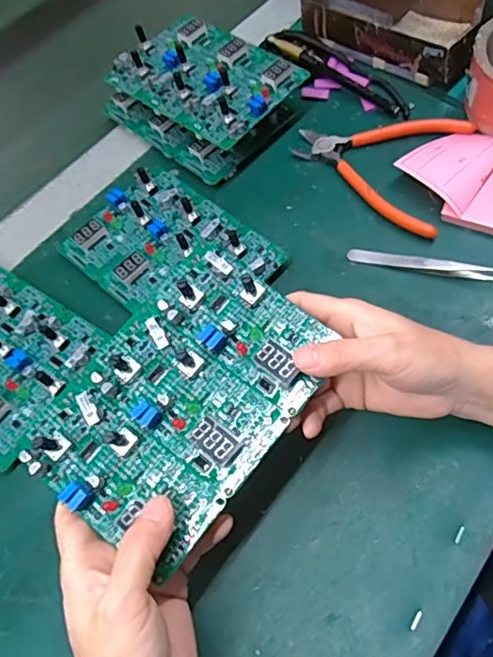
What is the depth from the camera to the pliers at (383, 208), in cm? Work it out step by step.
Edge pixels: (299, 132), (476, 132)
Physical size across the line of sight: about 14.6 cm
Size in pixels = 476 - 299 = 177 px
Focal length: about 540 px
Depth = focal length * physical size / size in pixels = 540 * 14.6 / 177 = 44.5 cm
